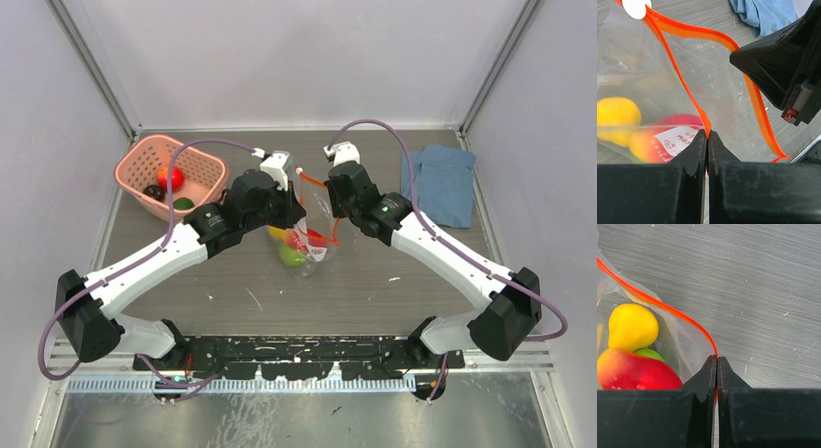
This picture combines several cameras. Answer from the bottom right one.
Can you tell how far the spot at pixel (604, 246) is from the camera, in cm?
36.6
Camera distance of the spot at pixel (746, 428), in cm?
3.0
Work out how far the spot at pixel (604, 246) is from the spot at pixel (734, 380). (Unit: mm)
400
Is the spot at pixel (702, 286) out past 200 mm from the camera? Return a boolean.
true
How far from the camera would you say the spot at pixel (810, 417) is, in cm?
3.0
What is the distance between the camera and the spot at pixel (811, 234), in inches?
14.5
